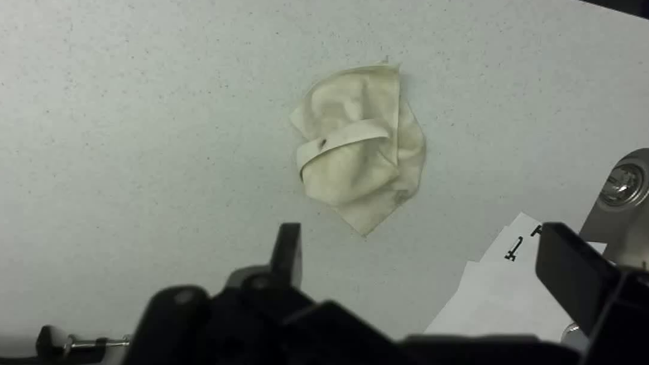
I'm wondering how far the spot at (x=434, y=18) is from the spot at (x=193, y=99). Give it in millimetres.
roughly 293 millimetres
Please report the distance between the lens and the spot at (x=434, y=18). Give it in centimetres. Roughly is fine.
roughly 50 centimetres
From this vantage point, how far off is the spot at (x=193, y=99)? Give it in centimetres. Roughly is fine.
roughly 51 centimetres
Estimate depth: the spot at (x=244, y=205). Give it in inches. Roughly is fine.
roughly 23 inches
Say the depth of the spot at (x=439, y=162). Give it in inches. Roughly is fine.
roughly 23 inches
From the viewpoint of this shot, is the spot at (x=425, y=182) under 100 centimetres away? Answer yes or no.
yes
